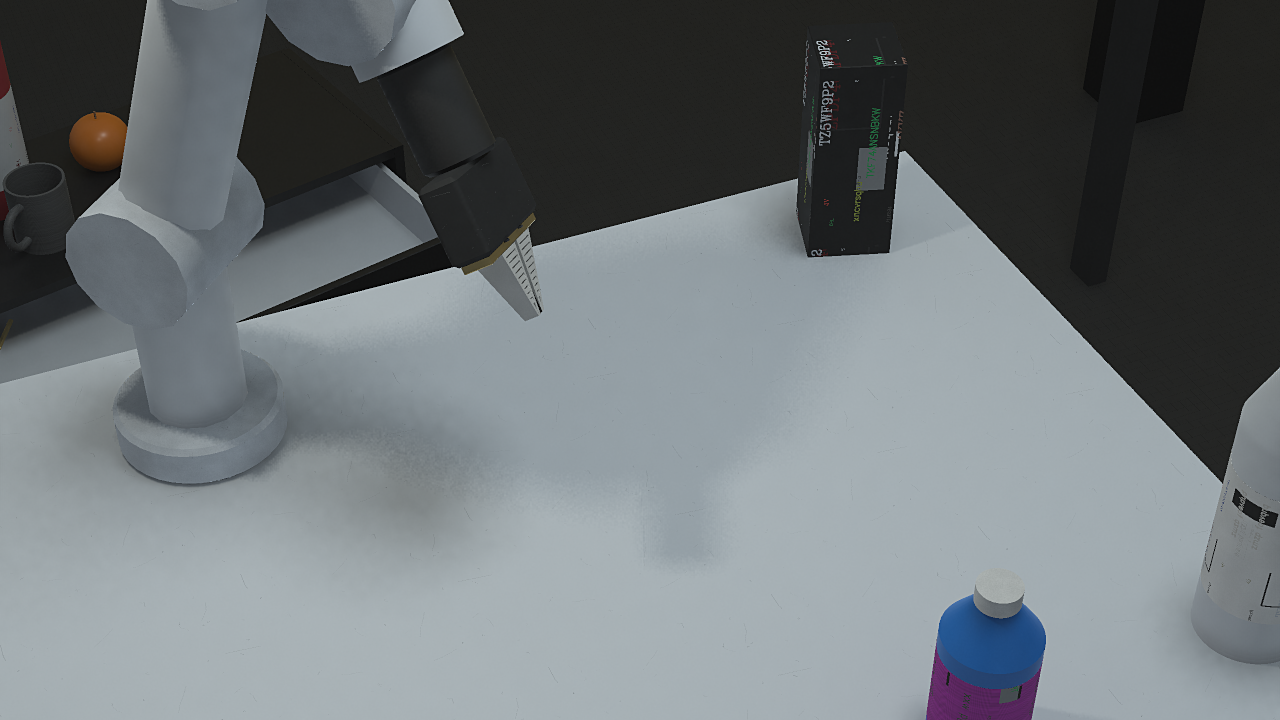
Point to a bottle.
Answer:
[987, 654]

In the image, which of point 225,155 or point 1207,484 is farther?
point 1207,484

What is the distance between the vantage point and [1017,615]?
4.058 ft

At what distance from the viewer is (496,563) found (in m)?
1.444

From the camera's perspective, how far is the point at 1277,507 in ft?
4.199

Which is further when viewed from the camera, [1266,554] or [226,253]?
[226,253]

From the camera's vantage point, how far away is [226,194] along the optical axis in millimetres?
1390

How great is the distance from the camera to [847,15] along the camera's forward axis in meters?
3.667

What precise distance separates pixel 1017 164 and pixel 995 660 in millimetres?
2165

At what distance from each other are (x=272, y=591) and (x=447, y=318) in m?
0.324

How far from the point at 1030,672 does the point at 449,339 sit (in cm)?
59.6

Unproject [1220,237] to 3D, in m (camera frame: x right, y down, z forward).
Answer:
(0.908, -0.192, 3.147)

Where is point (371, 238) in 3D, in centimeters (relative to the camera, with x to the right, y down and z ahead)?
(-33.4, -15.1, 250.0)

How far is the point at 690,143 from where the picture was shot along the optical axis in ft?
10.984

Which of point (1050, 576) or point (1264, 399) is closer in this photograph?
point (1264, 399)

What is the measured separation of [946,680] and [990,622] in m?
0.054

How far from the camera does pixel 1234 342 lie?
2.949 meters

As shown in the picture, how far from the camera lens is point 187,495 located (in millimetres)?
1497
